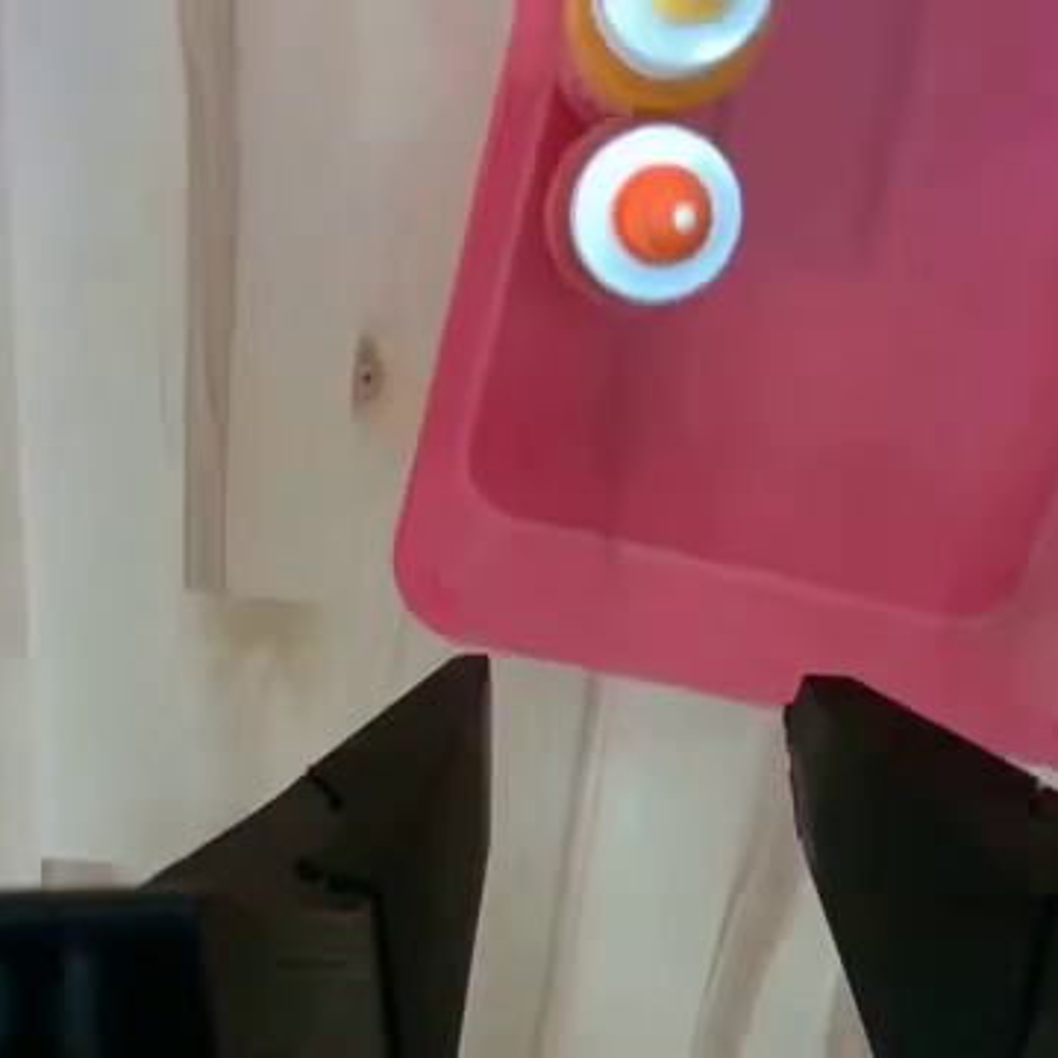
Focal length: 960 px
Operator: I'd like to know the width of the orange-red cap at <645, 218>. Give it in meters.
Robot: Just about 0.015m.
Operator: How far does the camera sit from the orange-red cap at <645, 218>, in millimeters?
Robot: Roughly 146mm.
